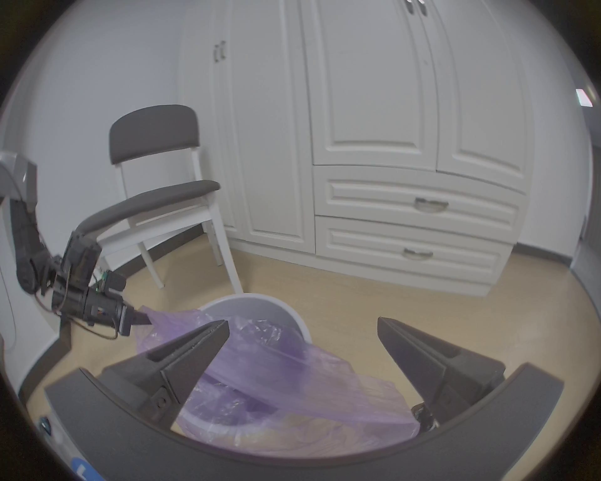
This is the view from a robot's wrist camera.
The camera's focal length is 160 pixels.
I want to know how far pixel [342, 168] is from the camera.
Roughly 49.4 centimeters
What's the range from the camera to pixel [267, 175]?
Roughly 62.4 centimeters
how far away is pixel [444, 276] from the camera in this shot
Roughly 49.5 centimeters
